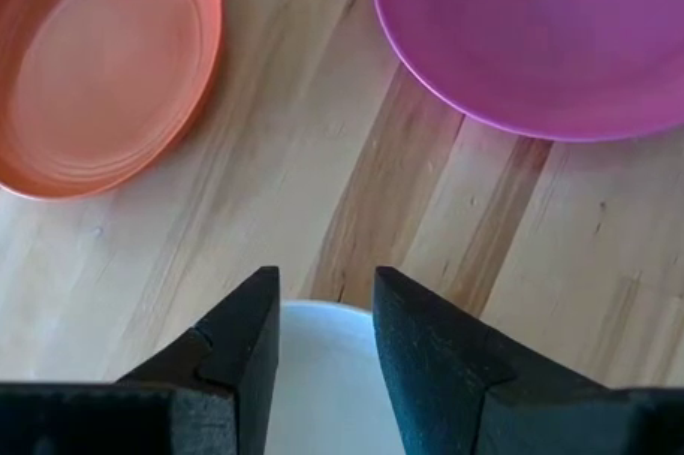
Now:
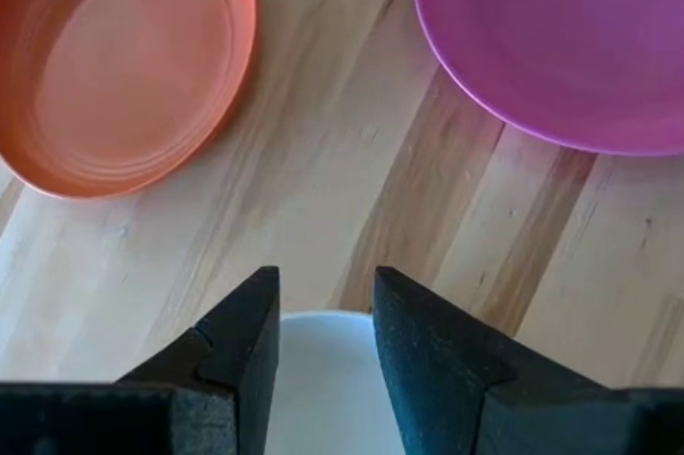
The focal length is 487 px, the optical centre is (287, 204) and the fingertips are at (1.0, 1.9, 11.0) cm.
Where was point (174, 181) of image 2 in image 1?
[147, 180]
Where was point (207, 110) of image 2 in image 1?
[176, 109]
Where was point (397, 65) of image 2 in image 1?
[360, 62]
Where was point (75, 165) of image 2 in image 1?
[49, 167]
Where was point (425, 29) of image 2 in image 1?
[385, 26]
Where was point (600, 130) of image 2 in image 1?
[556, 119]
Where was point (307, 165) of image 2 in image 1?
[276, 161]
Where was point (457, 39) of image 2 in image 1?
[417, 37]
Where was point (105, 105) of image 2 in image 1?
[78, 107]
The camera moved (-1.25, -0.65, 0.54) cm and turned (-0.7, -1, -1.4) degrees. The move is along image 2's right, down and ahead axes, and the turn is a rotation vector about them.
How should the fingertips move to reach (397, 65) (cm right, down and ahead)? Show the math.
Same point in image 1: (360, 62)
Lens distortion: small
Corrected for the turn = (360, 62) rotated by (0.7, 1, 1.4) degrees = (373, 57)
Parallax in x = 373 - 397 = -24 px
Pixels from centre = 373 - 287 = 86 px
Depth = (focal length * move right - pixels from centre * move ahead) / parallax = (487 * (-1.25) - 86 * 0.54) / (-24) = (-608.75 - 46.44) / (-24) = -655.19 / (-24) = 27.3 cm
Right of the camera = (x - centre x) * depth / focal length = (397 - 287) * 27.3 / 487 = 6.2 cm
Down from the camera = (y - centre y) * depth / focal length = (65 - 204) * 27.3 / 487 = -7.8 cm
From the fingertips = (right, down, depth) - fingertips = (6.2, -7.8, 27.3) - (1.0, 1.9, 11.0) = (5.2, -9.7, 16.3) cm
Would the fingertips close on that exact spot? no
